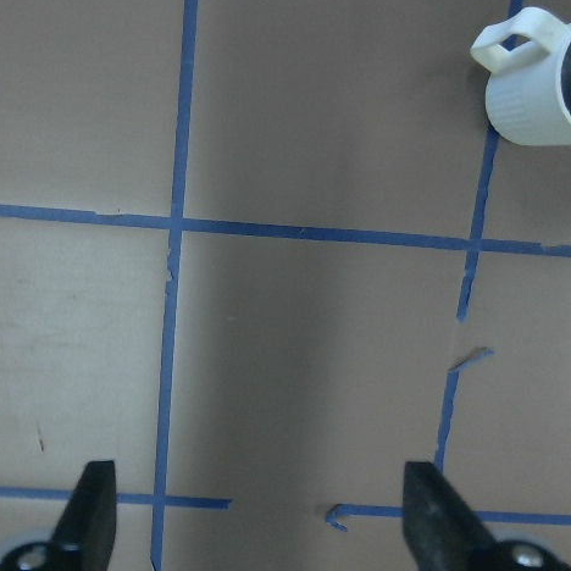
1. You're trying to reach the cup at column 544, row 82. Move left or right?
right
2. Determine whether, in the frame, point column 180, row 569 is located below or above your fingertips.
below
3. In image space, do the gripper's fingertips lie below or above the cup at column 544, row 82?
below
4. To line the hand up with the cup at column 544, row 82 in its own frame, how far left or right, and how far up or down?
195 mm to the right; 160 mm up
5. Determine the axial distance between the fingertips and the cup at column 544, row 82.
209 mm
